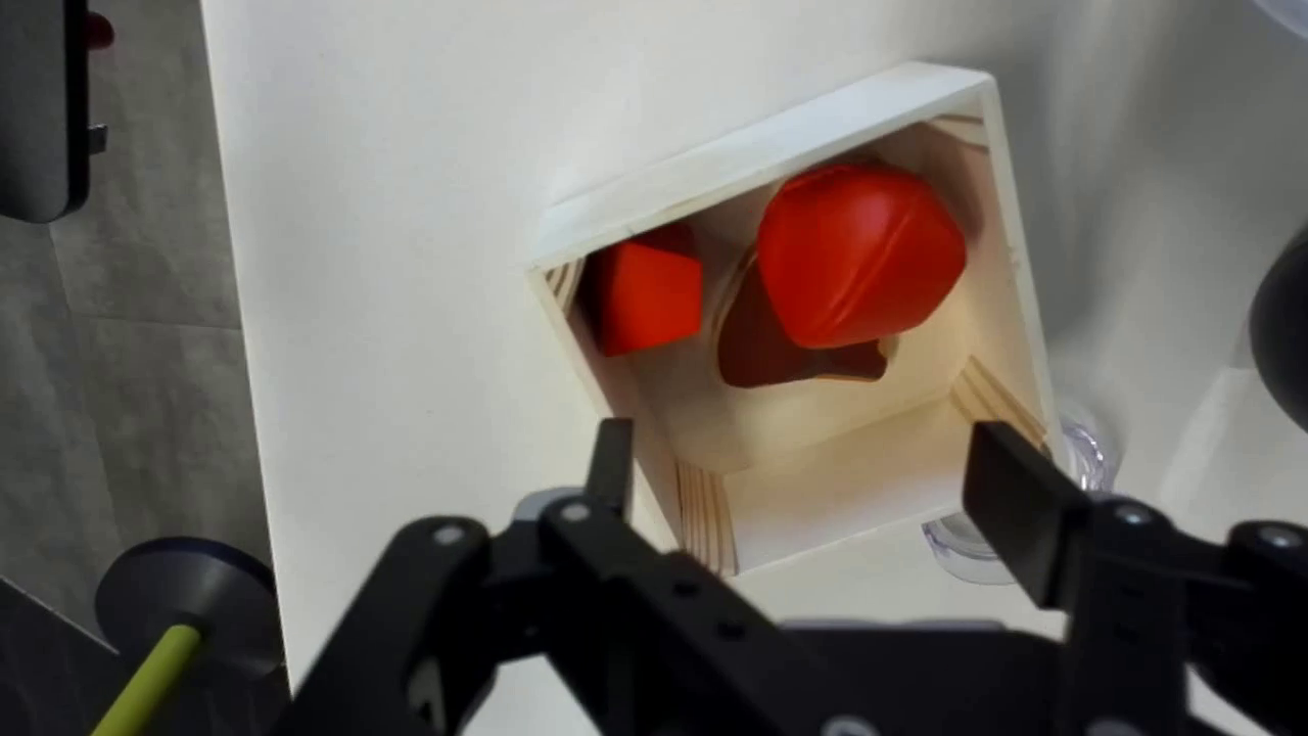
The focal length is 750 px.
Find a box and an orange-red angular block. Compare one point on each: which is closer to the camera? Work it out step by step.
Box: at (788, 466), depth ≈ 29.9 cm
Orange-red angular block: at (642, 277), depth ≈ 22.6 cm
Compare the depths: 22.6 < 29.9
Answer: orange-red angular block
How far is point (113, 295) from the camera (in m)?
1.17
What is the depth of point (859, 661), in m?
0.09
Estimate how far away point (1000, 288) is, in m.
0.23
